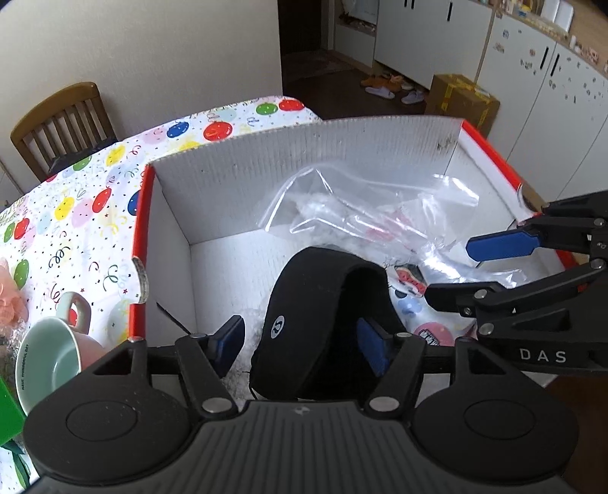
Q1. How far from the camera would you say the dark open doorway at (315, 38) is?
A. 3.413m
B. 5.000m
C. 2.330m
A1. C. 2.330m

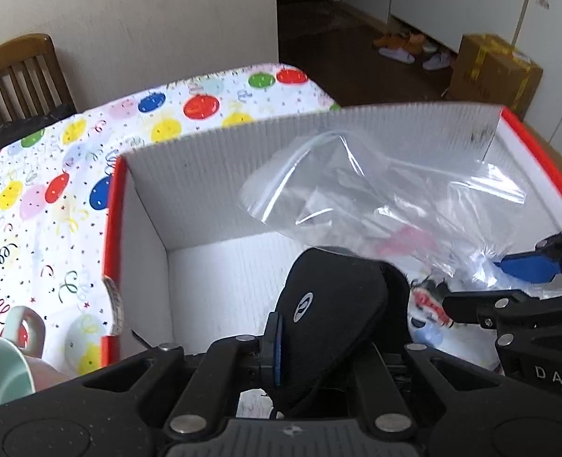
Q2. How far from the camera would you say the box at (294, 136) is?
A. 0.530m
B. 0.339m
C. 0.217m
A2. C. 0.217m

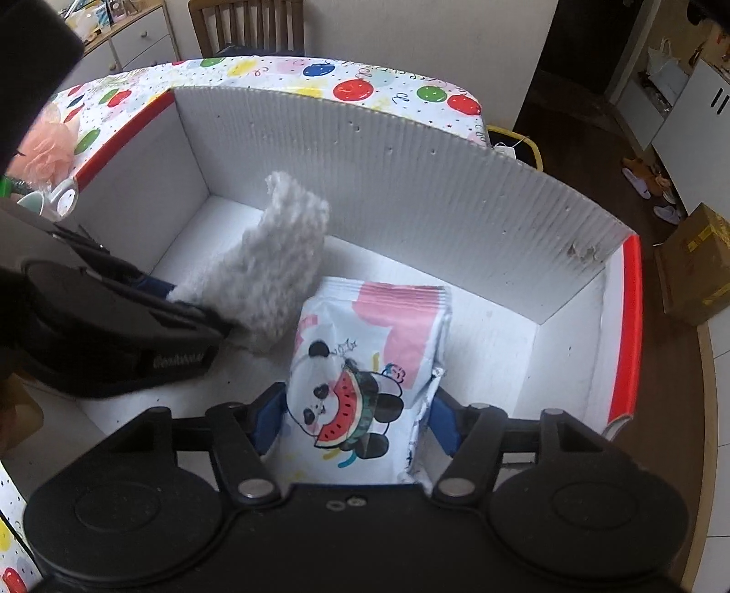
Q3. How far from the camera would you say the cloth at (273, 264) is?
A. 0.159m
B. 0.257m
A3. A. 0.159m

